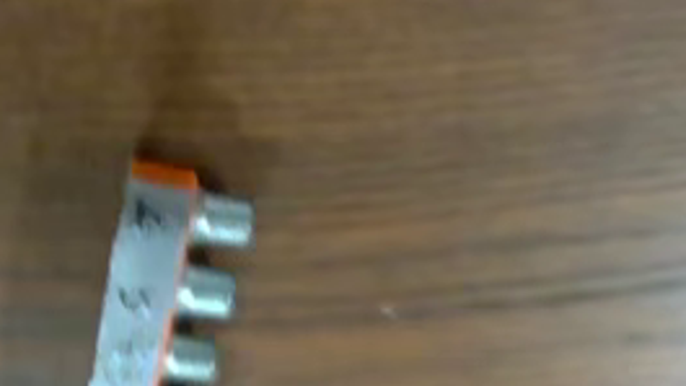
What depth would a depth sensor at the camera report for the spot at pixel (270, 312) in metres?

0.152 m

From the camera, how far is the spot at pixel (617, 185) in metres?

0.153 m

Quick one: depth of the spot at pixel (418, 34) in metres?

0.143 m

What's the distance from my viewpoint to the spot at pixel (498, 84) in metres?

0.147 m

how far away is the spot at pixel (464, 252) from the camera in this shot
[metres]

0.153 m

